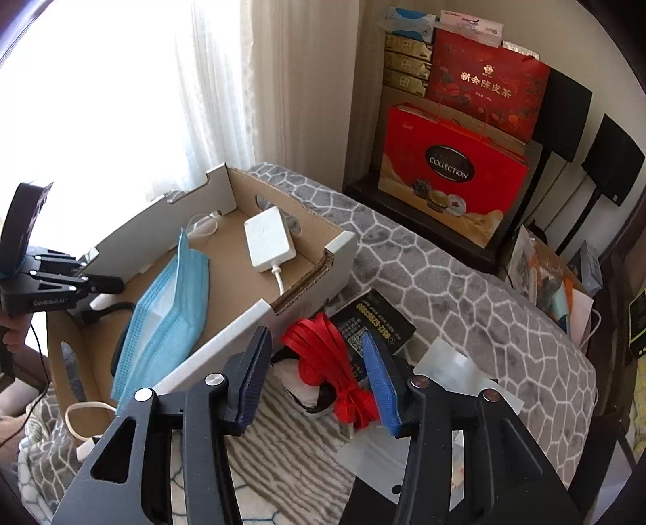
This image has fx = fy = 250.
Of pixel (x=334, y=139) and pixel (x=349, y=313), the one in front from the camera's view is pixel (x=349, y=313).
Of pixel (x=488, y=144) and pixel (x=321, y=476), the one in front from the camera's view is pixel (x=321, y=476).
Of pixel (x=158, y=447) and pixel (x=360, y=378), the one in front from the camera's view is pixel (x=158, y=447).
Pixel (x=139, y=215) is at a depth of 19.8 cm.
A straight line from pixel (x=349, y=313) to pixel (x=334, y=139) would be 41.6 cm long.
The 3D distance between pixel (x=488, y=144) and pixel (x=139, y=215) comes to 58.2 cm.
